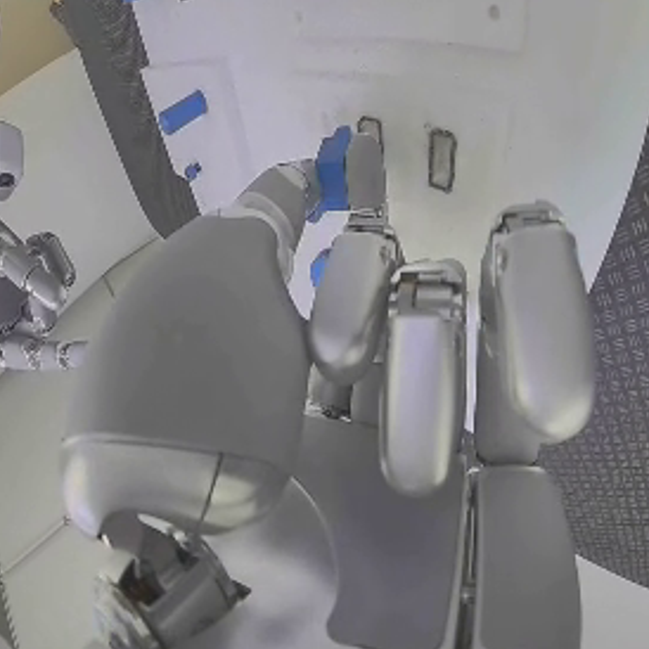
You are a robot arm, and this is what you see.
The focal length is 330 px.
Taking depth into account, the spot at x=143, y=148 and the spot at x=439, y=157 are 17.4 inches apart.
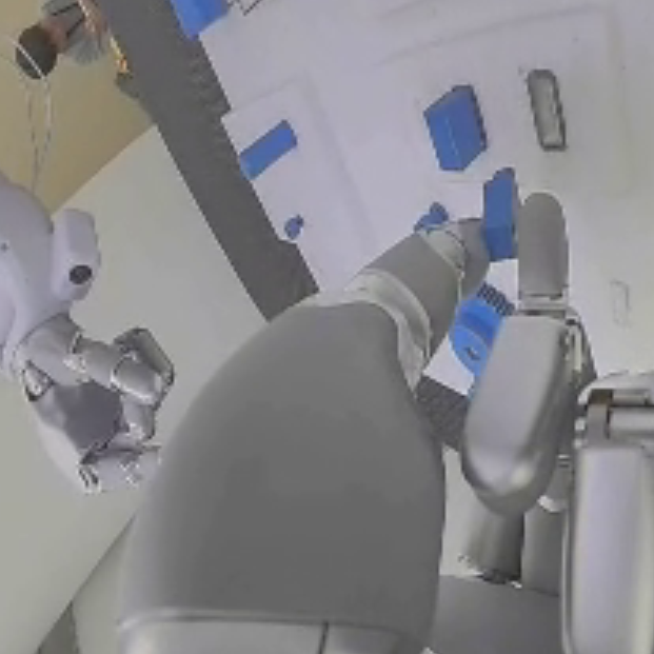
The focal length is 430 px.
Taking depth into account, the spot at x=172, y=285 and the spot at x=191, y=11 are 49.3 inches apart.
